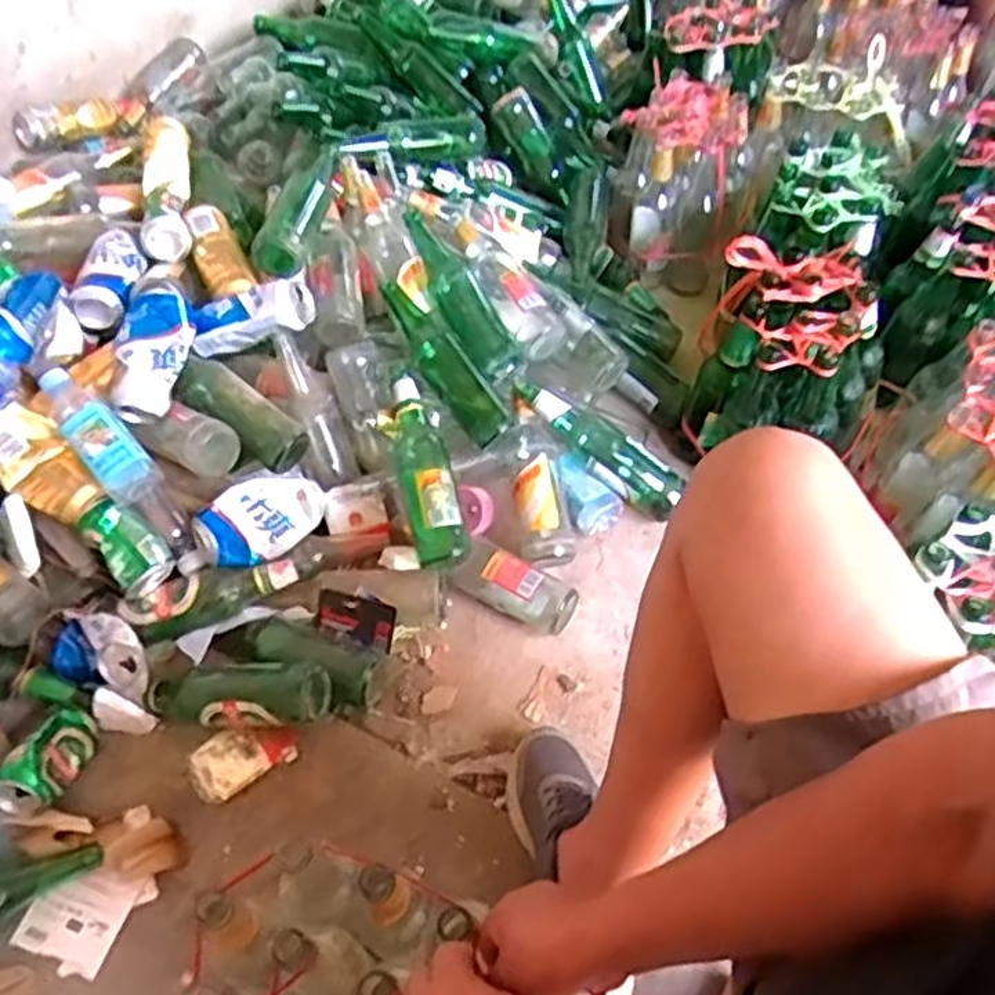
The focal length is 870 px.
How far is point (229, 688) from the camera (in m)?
0.940
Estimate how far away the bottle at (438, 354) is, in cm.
117.2
